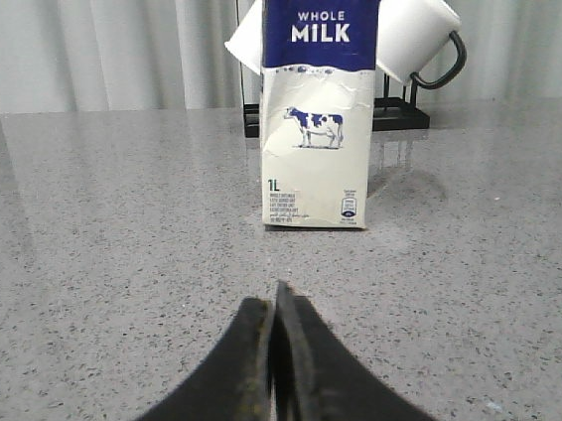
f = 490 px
- lateral correction for the milk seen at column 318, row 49: Right.
- forward gap from the fingertips along the gripper's axis to the milk: 21.8 cm.
